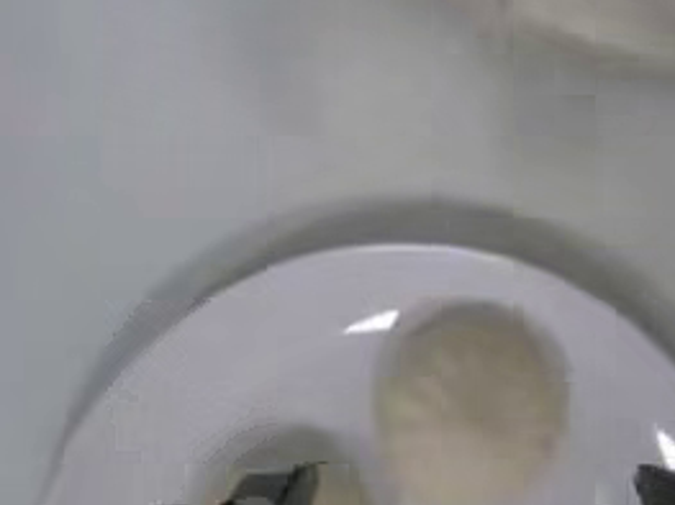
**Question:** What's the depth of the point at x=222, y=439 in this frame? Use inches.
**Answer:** ~14 in.

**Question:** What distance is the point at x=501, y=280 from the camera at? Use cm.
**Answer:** ~35 cm.

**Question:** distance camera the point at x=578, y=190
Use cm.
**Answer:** ~38 cm.

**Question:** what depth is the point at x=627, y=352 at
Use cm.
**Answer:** ~35 cm.

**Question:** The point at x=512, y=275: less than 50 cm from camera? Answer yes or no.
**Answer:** Yes.

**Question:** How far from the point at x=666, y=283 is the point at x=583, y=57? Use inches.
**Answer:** ~4 in.

